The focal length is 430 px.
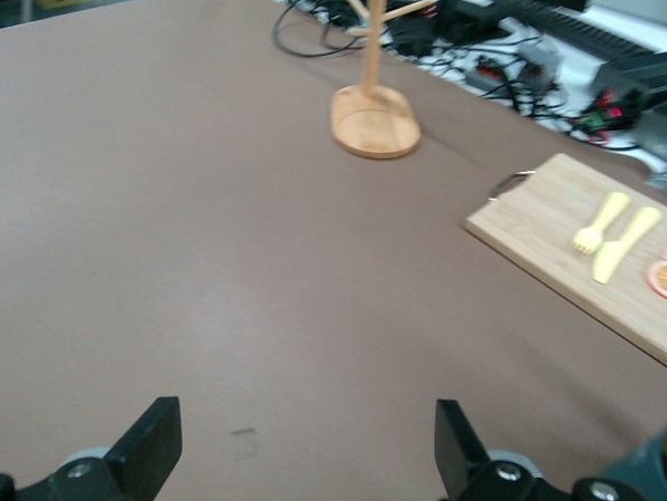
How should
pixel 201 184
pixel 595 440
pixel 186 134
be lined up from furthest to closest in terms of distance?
1. pixel 186 134
2. pixel 201 184
3. pixel 595 440

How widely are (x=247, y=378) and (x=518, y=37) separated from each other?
1.03m

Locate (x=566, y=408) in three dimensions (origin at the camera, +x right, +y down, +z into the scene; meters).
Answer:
(0.216, 0.147, 0.395)

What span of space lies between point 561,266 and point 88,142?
673 mm

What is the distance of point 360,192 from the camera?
1.958ft

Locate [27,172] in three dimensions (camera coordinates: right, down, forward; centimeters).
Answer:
(-42.1, -10.7, 59.3)

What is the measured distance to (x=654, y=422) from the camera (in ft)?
1.28

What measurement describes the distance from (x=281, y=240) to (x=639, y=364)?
40.6 cm

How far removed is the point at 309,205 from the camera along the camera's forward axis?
22.50 inches

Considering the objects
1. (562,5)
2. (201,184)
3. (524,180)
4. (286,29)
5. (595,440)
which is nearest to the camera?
(595,440)

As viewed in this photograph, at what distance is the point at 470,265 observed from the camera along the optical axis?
51.3 cm

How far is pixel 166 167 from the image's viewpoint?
61.4 centimetres

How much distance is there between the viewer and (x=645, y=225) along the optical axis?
54.2 centimetres

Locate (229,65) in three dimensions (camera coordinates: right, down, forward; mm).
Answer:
(-203, -360, 846)

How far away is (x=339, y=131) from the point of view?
0.68 m

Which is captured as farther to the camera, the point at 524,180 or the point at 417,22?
the point at 417,22

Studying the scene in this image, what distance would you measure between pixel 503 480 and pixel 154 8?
1222 mm

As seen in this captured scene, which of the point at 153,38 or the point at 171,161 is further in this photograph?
the point at 153,38

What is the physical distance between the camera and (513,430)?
37.9 centimetres

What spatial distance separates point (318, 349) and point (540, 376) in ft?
0.72

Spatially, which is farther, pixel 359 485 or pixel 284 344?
pixel 284 344

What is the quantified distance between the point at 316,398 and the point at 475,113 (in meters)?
0.59

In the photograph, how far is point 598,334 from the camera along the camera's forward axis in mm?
453
